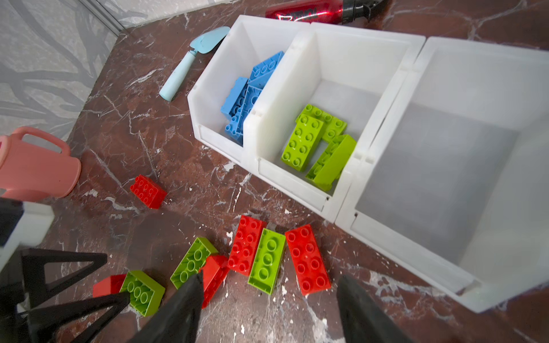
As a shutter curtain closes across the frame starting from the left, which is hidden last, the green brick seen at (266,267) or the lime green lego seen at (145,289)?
The green brick.

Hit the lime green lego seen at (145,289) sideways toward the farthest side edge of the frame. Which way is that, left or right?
Right.

